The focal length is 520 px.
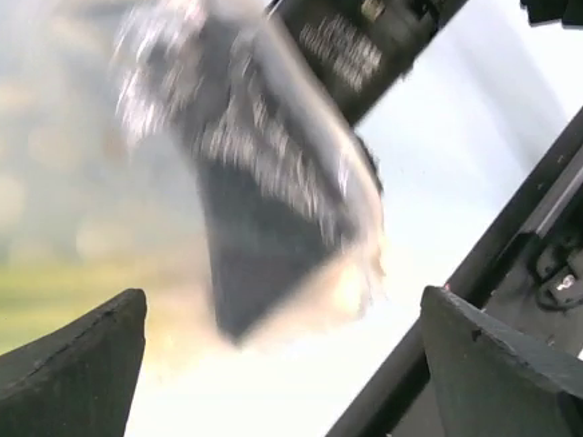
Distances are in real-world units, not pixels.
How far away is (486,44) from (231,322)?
1.246 feet

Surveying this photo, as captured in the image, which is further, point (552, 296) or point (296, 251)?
point (552, 296)

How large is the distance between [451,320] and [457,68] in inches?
14.82

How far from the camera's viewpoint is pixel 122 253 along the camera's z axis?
31.8 centimetres

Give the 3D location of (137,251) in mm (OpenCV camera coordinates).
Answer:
(-96, 21, 322)

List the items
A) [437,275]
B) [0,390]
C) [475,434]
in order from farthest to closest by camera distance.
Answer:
[437,275], [475,434], [0,390]

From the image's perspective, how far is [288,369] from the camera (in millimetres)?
361

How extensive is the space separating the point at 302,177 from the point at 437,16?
0.080 meters

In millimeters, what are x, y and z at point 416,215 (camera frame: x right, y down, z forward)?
(101, -2, 421)

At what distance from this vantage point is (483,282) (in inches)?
17.90

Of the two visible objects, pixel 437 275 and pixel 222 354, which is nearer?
pixel 222 354

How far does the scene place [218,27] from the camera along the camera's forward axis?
18.6cm

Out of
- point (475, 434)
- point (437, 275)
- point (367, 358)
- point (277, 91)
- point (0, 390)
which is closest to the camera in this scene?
point (0, 390)

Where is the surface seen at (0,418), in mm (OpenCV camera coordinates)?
(-42, 29, 74)

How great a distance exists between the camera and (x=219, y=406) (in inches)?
13.26

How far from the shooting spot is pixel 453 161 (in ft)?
1.457

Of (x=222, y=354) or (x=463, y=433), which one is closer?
(x=463, y=433)

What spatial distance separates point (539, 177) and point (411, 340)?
0.212 meters

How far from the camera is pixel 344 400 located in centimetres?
37.8

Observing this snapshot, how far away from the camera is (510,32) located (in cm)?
48.8

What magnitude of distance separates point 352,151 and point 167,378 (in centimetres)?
20.9

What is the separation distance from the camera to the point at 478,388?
0.356ft

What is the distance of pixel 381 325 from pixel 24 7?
318 millimetres
